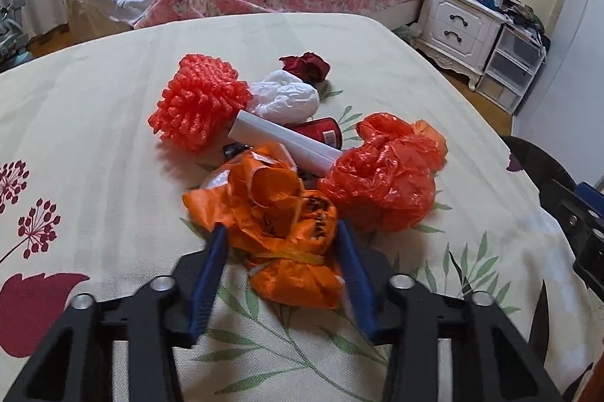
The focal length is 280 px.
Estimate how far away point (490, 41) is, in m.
1.241
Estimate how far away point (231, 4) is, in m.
0.512
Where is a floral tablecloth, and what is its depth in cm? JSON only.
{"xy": [47, 144], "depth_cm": 17.3}
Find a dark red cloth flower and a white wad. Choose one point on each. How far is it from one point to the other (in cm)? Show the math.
Dark red cloth flower: pixel (305, 66), depth ≈ 21.5 cm
White wad: pixel (287, 95), depth ≈ 15.9 cm
Gap in the image plane ≈ 4.1 cm
Depth gap = 21.5 − 15.9 = 5.6 cm
Total distance = √(gap in the image plane² + depth gap²) = √(4.1² + 5.6²) = 6.9 cm
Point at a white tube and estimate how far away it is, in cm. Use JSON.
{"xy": [287, 139], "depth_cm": 14.2}
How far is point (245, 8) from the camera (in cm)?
53.9
